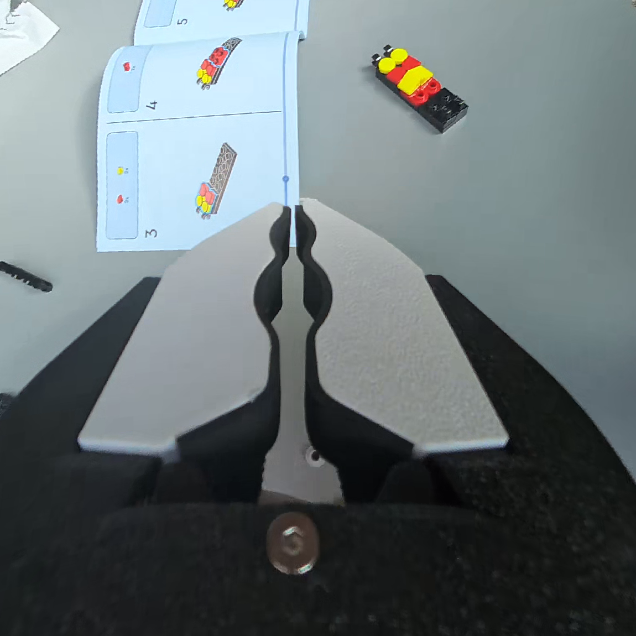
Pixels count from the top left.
Is the point at x=46, y=630 set back farther from the camera than the point at x=441, y=182?
Options: Yes | No
No
depth of the point at x=585, y=105
Options: 37 cm | 67 cm | 20 cm | 123 cm
20 cm
Range to the point at x=230, y=32?
Options: 101 cm | 23 cm | 48 cm | 214 cm
23 cm
Who's farther from the camera here, the point at x=64, y=329 or the point at x=36, y=395?
Options: the point at x=36, y=395 | the point at x=64, y=329
the point at x=64, y=329
